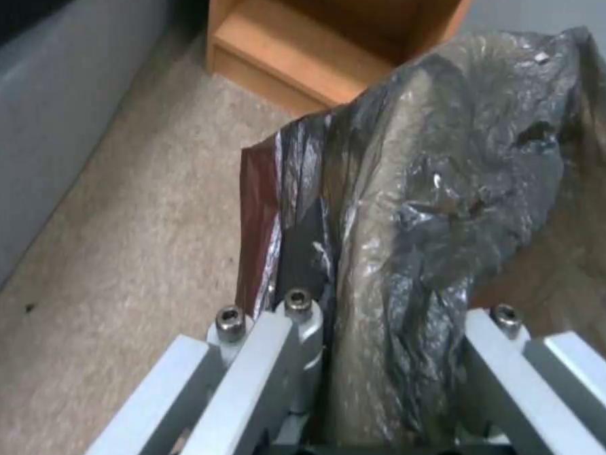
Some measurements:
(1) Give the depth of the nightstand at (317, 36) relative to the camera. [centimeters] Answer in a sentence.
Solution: The distance from the camera to the nightstand at (317, 36) is 71 cm.
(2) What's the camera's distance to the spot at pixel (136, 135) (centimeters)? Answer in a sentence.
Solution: The spot at pixel (136, 135) has a depth from the camera of 52 cm.
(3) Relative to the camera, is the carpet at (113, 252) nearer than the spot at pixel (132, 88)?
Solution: Yes.
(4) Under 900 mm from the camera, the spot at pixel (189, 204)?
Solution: Yes.
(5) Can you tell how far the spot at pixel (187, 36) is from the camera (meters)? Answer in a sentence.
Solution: From the viewpoint of this photo, the spot at pixel (187, 36) is 0.67 m away.
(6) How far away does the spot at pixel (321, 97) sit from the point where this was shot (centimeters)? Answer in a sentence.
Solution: Seen from the camera, the spot at pixel (321, 97) lies at a depth of 62 cm.
